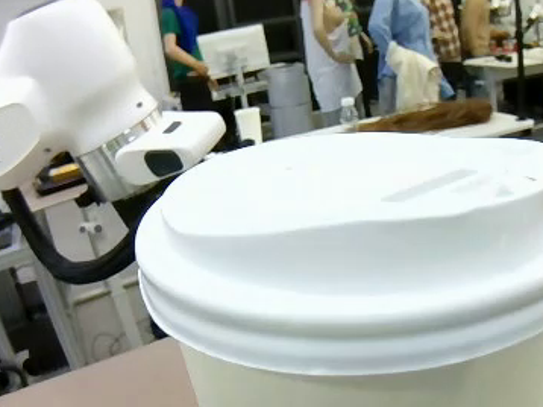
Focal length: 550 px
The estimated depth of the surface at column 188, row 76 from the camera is 4.29m.
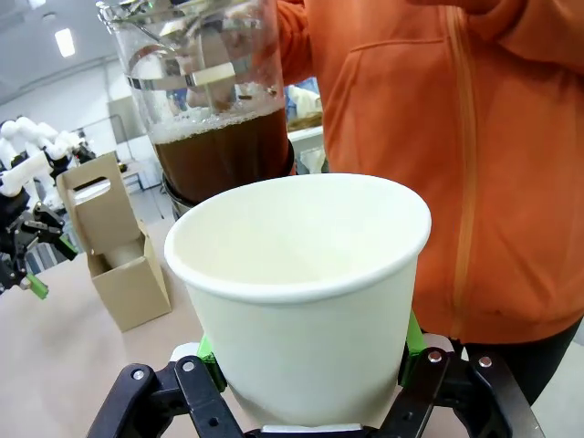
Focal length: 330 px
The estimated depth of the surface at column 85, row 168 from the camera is 0.41m.
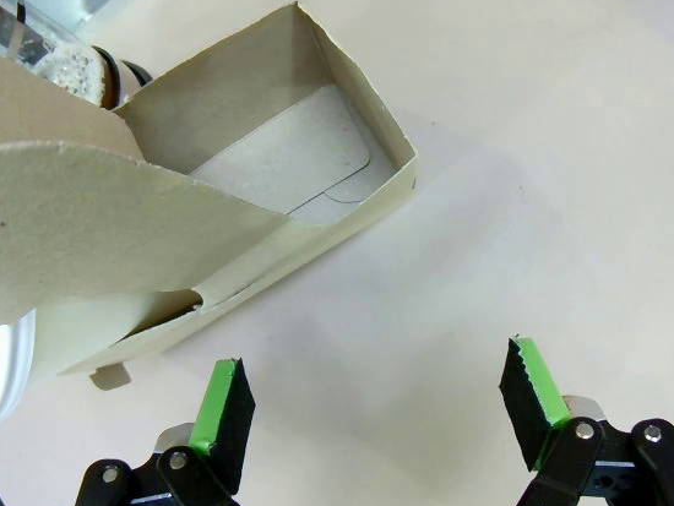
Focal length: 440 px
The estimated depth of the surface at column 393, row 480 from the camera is 0.23m.
